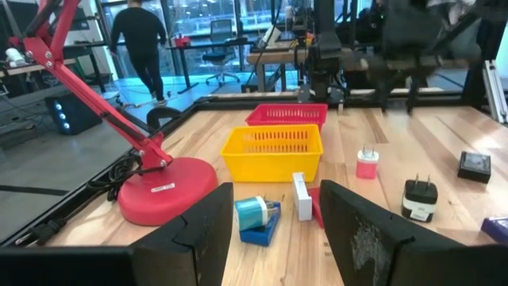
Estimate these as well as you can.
Q1. Which way in the image would the black plug-like cube near (475, 162) need to slide to cover the blue block near (258, 235), left or right?
A1. left

Q2. If you numbered the black plug-like cube near (475, 162) and the blue block near (258, 235) from right to left, which would get number 1: the black plug-like cube near (475, 162) or the blue block near (258, 235)?
A2. the black plug-like cube

